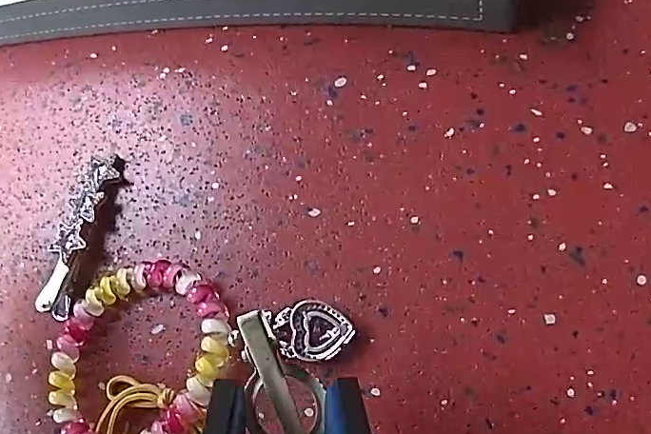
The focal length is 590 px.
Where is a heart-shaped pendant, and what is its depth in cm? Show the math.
Pixel: (321, 332)
Endpoints: (301, 300), (321, 363)
Apparent size = √((321 - 301)² + (363 - 300)²) = 66 px
Physical size ≈ 2.0 cm
Distance from the camera = focal length × physical size / apparent size = 590 × 2.0 / 66 = 17.9 cm
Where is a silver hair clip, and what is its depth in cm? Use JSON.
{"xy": [287, 421], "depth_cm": 12.7}
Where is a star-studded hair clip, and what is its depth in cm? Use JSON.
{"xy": [83, 221], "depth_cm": 20.2}
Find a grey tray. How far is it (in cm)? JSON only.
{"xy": [221, 11], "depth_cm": 20.5}
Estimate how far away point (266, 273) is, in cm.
18.5
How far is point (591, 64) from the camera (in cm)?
16.9
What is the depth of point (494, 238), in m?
0.17
